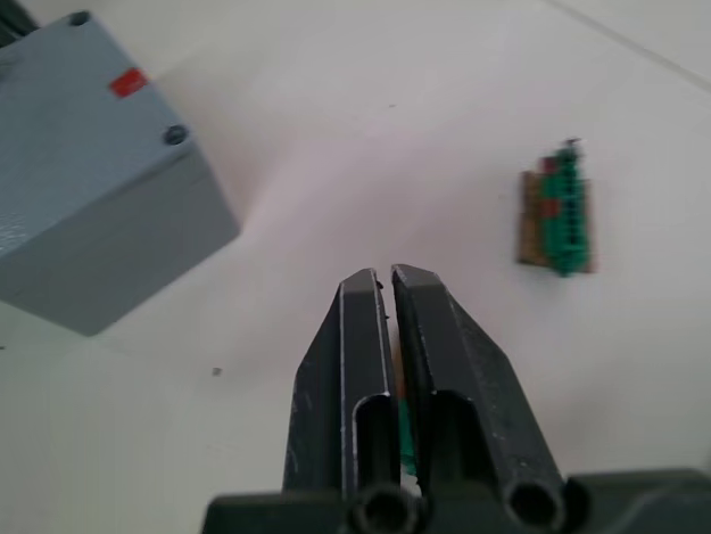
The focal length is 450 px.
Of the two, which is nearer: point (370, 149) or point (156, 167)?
point (156, 167)

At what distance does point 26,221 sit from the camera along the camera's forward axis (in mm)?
110

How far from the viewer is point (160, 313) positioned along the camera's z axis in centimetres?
16.0

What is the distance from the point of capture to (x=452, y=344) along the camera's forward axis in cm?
7.1

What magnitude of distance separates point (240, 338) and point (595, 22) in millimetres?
213

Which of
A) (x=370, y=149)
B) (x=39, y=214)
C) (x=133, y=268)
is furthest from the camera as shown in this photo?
(x=370, y=149)

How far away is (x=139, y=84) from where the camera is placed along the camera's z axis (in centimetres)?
12.8

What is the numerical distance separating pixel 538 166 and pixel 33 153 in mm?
167

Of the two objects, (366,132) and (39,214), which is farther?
(366,132)

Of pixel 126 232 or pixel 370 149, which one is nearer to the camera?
pixel 126 232

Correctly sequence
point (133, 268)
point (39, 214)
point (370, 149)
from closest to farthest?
point (39, 214) < point (133, 268) < point (370, 149)

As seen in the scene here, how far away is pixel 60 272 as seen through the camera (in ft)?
0.406

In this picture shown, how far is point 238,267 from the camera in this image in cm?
16.6

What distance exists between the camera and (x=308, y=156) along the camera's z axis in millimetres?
178

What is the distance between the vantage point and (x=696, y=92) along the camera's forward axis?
0.183 metres

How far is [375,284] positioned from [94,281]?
0.097 meters

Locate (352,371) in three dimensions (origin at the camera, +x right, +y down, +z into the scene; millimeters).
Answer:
(-1, 16, 68)

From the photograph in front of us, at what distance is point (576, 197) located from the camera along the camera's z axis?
0.499 ft

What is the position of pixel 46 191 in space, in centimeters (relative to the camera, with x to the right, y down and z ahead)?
(-8.0, -1.9, 11.3)

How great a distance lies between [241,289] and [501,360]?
113 mm

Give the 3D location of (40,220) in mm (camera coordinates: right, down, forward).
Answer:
(-80, -12, 110)

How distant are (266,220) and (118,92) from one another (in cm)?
6.4

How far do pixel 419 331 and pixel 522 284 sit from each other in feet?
0.307
